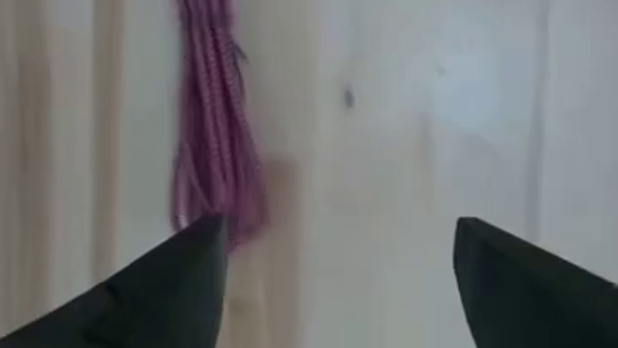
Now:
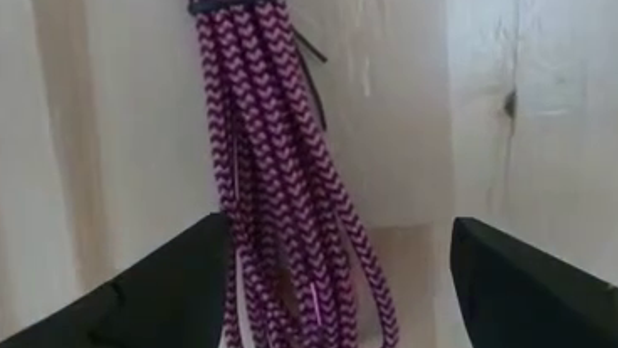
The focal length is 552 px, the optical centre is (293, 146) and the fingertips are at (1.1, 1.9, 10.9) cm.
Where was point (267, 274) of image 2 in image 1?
[201, 173]
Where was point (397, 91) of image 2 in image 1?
[287, 83]
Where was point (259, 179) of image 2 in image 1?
[204, 120]
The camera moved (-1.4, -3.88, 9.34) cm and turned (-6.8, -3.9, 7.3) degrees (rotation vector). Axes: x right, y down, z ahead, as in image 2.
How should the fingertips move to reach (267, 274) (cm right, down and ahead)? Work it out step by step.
In image 1: (201, 173)
Lens distortion: small
With the camera's turn undone = (201, 173) rotated by (6.8, 3.9, -7.3) degrees = (239, 117)
Shift in y = 117 − 274 = -157 px
Pixels from centre = 117 − 146 = -29 px
Depth = (focal length × move down − pixels from centre × move ahead) / shift = (552 × (-3.88) − (-29) × 9.34) / (-157) = (-2141.76 − (-270.86)) / (-157) = -1870.9 / (-157) = 11.9 cm
Right of the camera = (x − centre x) × depth / focal length = (267 − 293) × 11.9 / 552 = -0.6 cm
Down from the camera = (y − centre y) × depth / focal length = (274 − 146) × 11.9 / 552 = 2.8 cm
From the fingertips = (right, down, depth) − fingertips = (-0.6, 2.8, 11.9) − (1.1, 1.9, 10.9) = (-1.7, 0.9, 1.0) cm
Would the fingertips close on that exact spot? maybe
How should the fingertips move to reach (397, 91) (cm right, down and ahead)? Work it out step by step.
In image 1: (287, 83)
Lens distortion: small
With the camera's turn undone = (287, 83) rotated by (6.8, 3.9, -7.3) degrees = (312, 14)
Shift in x = 312 − 397 = -85 px
Pixels from centre = 312 − 293 = 19 px
Depth = (focal length × move right − pixels from centre × move ahead) / shift = (552 × (-1.4) − 19 × 9.34) / (-85) = (-772.8 − 177.46) / (-85) = -950.26 / (-85) = 11.2 cm
Right of the camera = (x − centre x) × depth / focal length = (397 − 293) × 11.2 / 552 = 2.1 cm
Down from the camera = (y − centre y) × depth / focal length = (91 − 146) × 11.2 / 552 = -1.1 cm
From the fingertips = (right, down, depth) − fingertips = (2.1, -1.1, 11.2) − (1.1, 1.9, 10.9) = (1.0, -3.0, 0.3) cm
Would the fingertips close on that exact spot? no
